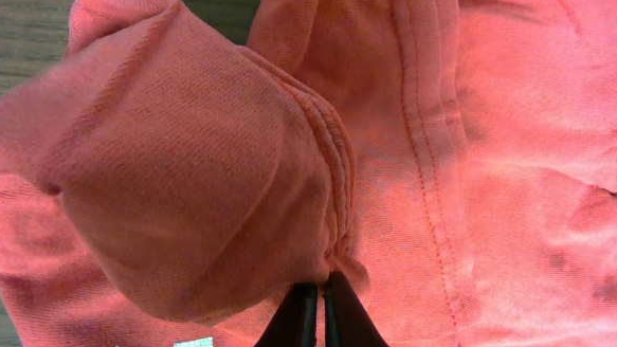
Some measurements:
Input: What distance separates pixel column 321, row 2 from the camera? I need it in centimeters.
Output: 11.9
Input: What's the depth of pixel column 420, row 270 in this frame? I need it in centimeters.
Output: 13.7
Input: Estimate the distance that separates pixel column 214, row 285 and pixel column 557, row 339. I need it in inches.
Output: 6.1
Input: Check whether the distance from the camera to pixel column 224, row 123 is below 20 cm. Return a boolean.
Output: true
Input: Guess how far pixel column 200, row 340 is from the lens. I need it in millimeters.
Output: 129
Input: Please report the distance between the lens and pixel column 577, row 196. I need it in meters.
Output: 0.142
